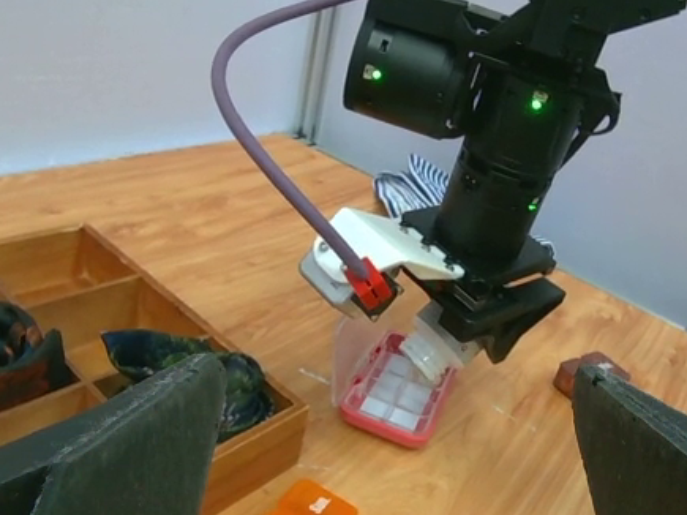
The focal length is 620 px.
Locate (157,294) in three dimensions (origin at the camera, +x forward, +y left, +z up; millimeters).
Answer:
(444, 130, -27)

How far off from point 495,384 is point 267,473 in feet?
0.705

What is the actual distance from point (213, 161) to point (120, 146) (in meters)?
0.110

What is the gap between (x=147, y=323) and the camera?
1.507 feet

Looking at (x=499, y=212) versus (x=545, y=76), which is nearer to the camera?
(x=545, y=76)

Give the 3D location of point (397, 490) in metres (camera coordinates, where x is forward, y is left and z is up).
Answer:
(0.380, -0.034, -0.147)

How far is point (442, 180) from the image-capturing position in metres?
0.810

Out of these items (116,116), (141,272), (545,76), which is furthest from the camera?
(116,116)

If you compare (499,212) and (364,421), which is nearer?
(499,212)

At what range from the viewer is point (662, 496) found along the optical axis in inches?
3.58

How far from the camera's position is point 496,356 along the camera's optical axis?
430mm

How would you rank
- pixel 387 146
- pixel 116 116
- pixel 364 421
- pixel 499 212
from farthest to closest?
pixel 387 146
pixel 116 116
pixel 364 421
pixel 499 212

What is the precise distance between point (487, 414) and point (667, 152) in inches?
17.03

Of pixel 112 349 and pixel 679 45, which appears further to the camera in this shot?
pixel 679 45

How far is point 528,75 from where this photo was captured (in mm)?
308

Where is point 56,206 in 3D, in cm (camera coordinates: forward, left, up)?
(62.0, 27.6, 4.8)

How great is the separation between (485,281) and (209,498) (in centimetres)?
19.2

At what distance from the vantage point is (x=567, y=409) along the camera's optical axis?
480 millimetres

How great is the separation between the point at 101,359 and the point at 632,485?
1.299 ft

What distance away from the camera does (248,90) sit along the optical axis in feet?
2.964

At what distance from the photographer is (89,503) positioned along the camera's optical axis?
0.089m

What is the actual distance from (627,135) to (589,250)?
15.2cm

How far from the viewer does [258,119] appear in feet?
3.083
